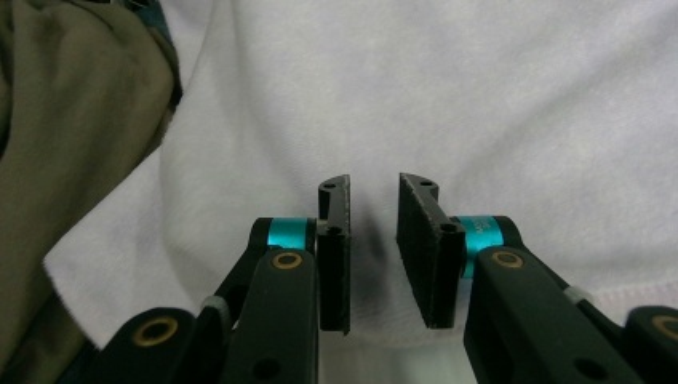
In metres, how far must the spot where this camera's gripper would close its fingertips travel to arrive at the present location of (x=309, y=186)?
0.028

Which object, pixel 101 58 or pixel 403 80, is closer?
pixel 403 80

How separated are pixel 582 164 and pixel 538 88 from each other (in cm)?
3.3

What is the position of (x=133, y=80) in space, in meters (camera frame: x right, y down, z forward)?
(-0.140, -0.075, 0.235)

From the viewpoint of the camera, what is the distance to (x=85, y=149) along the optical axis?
20.0cm

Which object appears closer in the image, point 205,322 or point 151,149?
point 205,322

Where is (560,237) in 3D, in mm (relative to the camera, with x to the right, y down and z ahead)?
(69, 14, 107)

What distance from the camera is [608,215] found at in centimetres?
10.6

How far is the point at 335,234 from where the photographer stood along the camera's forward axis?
0.076 metres

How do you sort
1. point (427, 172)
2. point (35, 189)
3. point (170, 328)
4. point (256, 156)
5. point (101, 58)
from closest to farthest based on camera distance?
point (170, 328)
point (427, 172)
point (256, 156)
point (35, 189)
point (101, 58)

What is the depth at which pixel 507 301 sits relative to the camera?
0.057 metres

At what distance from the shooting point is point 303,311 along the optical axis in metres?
0.056

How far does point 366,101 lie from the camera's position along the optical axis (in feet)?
0.453

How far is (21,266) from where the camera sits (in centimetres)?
17.6

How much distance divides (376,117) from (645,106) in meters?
0.093

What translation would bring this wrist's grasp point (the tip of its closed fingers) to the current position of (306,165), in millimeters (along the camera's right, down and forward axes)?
(-22, -17, 25)

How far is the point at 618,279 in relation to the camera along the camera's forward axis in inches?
3.94

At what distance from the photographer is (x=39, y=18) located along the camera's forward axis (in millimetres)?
210

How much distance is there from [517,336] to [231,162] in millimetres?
132

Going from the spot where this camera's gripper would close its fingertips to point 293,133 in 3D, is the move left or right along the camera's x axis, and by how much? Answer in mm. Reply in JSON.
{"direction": "left", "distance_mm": 27}

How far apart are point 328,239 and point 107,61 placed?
9.09 inches

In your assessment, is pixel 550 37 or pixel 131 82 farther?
pixel 131 82

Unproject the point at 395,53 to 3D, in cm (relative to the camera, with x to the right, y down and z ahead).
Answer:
(2.4, -5.7, 14.3)

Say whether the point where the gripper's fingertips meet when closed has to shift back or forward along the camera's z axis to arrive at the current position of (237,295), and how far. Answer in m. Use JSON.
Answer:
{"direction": "back", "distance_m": 0.041}

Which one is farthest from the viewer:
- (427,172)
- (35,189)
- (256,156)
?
(35,189)

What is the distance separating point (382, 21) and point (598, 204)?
109 millimetres

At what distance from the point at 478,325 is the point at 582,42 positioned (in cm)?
12.6
